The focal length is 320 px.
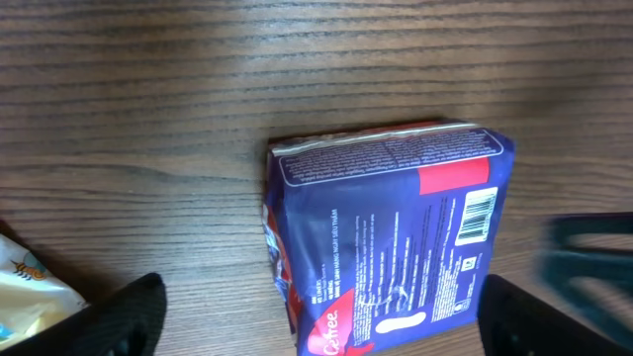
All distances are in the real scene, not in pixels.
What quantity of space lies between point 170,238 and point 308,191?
0.10 m

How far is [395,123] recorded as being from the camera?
191mm

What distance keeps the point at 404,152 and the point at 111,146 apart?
14.1 cm

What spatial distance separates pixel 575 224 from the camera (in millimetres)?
163

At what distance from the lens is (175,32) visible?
0.14 meters

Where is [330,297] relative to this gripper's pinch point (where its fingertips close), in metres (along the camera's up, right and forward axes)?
(-0.024, 0.007, 0.062)

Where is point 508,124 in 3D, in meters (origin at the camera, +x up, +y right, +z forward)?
(0.037, 0.129, 0.215)

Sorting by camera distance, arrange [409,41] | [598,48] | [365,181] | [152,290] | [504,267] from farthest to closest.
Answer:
[504,267]
[598,48]
[409,41]
[365,181]
[152,290]

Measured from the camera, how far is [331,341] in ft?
0.56

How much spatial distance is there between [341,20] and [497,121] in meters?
0.12

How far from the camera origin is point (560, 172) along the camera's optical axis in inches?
9.79

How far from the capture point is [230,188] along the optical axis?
0.593 feet

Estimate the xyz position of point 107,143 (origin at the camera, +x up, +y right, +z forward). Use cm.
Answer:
(1.7, -10.2, 15.4)

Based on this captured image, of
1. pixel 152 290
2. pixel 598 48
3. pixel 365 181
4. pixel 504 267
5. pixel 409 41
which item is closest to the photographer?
pixel 152 290

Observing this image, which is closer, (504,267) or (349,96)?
(349,96)

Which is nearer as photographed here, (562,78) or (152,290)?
(152,290)

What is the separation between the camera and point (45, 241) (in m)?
0.17

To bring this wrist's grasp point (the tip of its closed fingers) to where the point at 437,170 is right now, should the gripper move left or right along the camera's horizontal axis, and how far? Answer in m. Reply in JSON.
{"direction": "right", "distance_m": 0.056}

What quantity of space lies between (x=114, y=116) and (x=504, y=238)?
0.942 ft

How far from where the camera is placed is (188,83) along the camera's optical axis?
0.500 ft

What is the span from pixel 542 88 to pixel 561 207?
0.12 meters

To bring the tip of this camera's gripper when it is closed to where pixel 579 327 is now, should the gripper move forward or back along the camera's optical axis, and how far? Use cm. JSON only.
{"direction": "back", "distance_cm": 3.1}

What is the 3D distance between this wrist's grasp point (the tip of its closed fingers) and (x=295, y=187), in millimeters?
50

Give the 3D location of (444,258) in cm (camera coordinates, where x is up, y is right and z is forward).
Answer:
(-4.2, 6.7, 16.9)

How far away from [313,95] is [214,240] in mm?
103

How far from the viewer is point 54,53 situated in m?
0.13

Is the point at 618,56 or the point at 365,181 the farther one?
the point at 618,56
